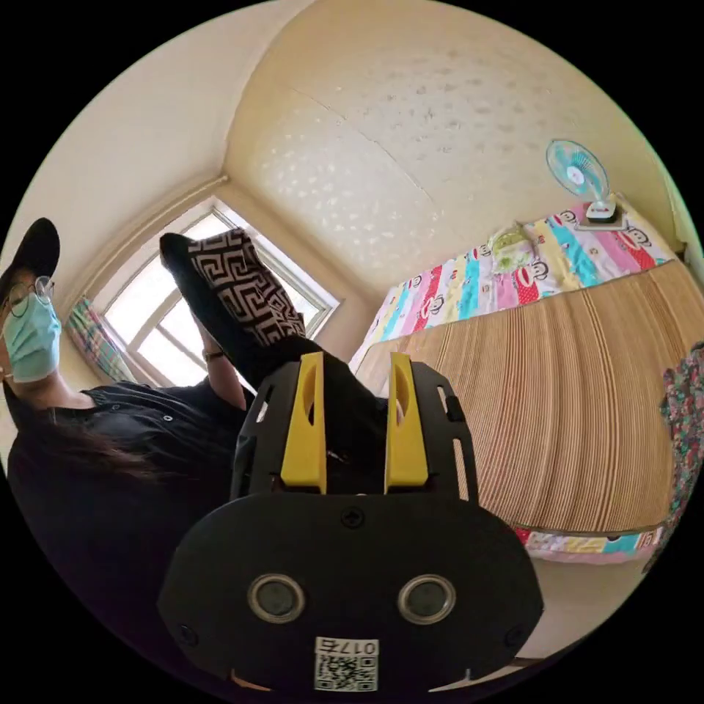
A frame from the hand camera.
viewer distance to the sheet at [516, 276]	72 centimetres.
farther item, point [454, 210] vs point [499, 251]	Point [454, 210].
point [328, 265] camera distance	201 centimetres.
